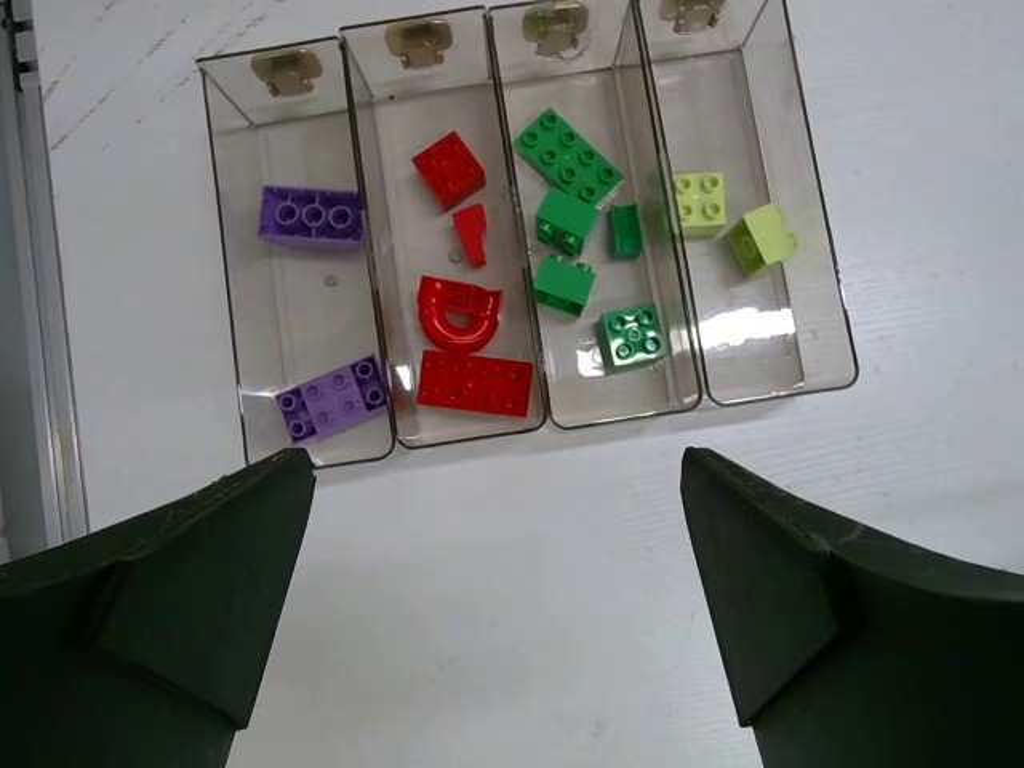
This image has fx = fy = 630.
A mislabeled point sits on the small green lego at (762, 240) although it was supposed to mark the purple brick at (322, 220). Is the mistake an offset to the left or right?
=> Right.
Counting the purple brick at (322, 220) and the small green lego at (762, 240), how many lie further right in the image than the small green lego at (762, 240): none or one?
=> None.
